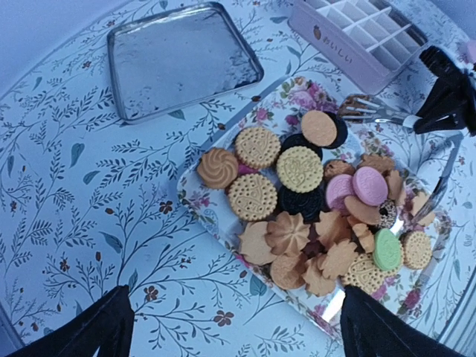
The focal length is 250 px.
if the gripper shifts left, is it moving toward the golden cookie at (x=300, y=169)?
(A) Yes (B) No
B
Is the floral tray at (x=278, y=111) left or right of the fingertips from this viewpoint?
(A) left (B) right
B
To get the golden cookie onto the floral tray at (x=278, y=111), is the required image direction down or up?
(A) up (B) down
A
